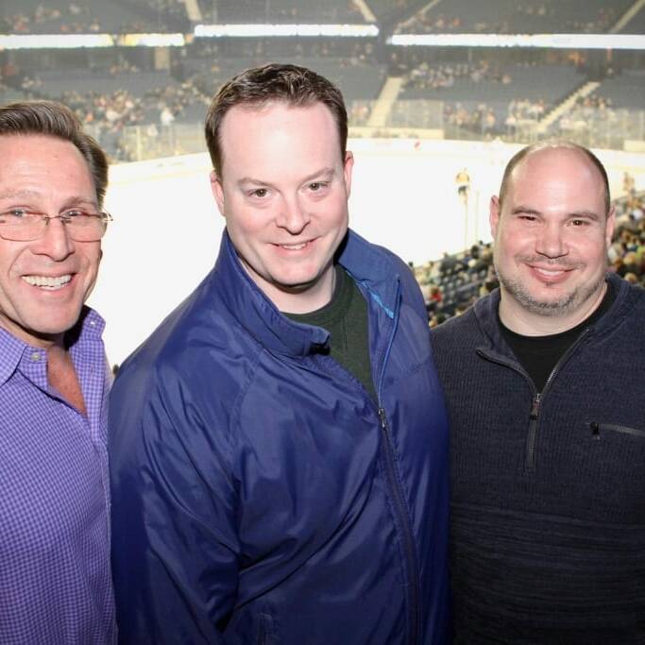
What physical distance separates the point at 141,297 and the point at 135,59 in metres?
10.8

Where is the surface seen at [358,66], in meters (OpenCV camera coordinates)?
(0.98, -6.96, 21.84)

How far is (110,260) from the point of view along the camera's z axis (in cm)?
1268

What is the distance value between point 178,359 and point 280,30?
70.2 ft

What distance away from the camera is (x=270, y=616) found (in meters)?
1.45

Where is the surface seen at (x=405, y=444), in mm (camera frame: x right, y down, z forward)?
(157, 230, 1520)

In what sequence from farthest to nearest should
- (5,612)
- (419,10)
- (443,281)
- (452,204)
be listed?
(419,10) → (452,204) → (443,281) → (5,612)

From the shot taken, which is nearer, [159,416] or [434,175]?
[159,416]

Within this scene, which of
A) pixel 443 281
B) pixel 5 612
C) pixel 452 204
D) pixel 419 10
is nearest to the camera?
pixel 5 612

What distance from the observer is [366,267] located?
1687mm

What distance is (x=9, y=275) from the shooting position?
1.42 metres

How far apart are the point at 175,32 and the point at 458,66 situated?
7464mm

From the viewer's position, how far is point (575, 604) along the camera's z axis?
1.66 m

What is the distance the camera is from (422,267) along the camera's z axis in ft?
42.7

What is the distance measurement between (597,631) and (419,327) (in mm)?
732

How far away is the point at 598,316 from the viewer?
6.00ft

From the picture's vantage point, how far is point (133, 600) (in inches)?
55.3

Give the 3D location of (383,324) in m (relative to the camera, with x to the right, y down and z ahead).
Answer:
(0.12, 0.00, 1.59)

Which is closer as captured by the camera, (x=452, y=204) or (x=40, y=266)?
(x=40, y=266)

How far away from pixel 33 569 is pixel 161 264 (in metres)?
11.8

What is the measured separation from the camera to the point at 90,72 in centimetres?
1977

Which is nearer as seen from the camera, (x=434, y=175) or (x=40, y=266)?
(x=40, y=266)

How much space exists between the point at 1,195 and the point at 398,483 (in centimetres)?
88
